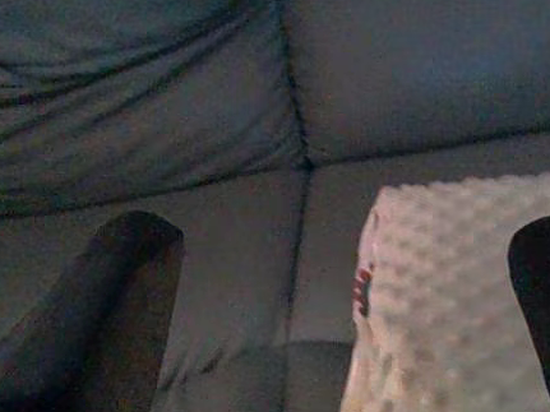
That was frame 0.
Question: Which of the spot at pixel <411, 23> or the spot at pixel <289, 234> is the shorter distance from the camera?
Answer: the spot at pixel <289, 234>

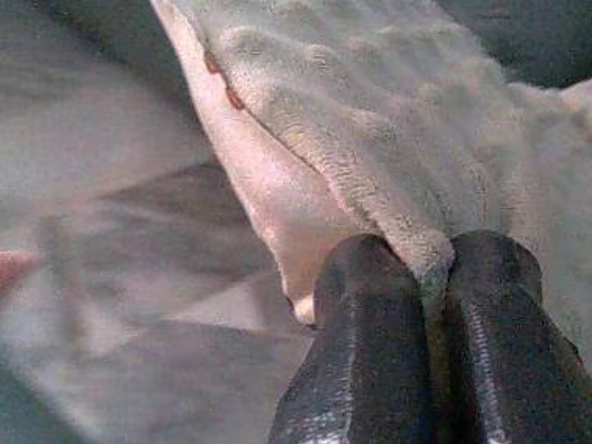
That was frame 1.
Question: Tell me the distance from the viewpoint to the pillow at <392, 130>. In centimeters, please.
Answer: roughly 10.9 centimeters

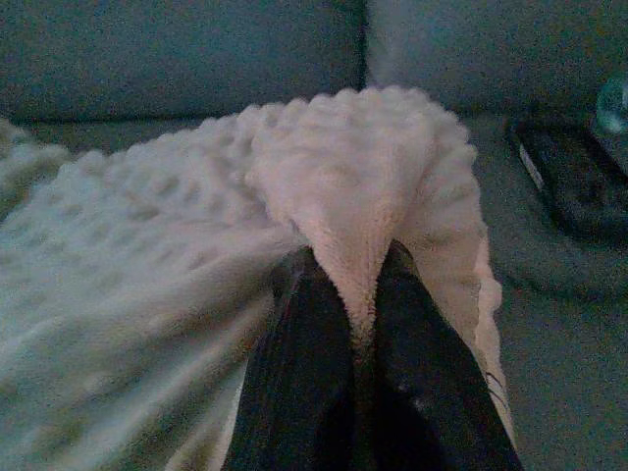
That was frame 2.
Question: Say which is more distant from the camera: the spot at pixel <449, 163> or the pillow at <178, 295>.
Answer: the spot at pixel <449, 163>

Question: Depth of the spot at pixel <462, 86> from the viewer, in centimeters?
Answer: roughly 48.1 centimeters

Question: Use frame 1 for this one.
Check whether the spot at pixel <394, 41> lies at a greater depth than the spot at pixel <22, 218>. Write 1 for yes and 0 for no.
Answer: 0

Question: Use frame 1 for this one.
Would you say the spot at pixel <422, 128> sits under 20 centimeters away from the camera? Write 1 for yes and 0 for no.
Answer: 1

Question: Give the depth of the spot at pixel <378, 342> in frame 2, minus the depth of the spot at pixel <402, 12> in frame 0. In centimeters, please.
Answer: -46.2 centimeters

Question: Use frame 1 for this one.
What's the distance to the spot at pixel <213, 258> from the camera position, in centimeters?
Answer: roughly 101.3 centimeters

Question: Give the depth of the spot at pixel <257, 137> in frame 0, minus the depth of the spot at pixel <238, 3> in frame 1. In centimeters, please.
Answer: 45.6 centimeters

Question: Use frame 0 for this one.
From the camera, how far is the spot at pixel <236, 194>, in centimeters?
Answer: roughly 50.9 centimeters

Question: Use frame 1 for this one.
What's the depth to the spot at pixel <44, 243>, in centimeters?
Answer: roughly 102.5 centimeters

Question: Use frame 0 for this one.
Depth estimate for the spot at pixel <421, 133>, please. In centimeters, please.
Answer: roughly 54.4 centimeters

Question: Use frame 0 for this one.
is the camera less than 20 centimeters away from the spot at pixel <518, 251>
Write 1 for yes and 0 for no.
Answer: 1

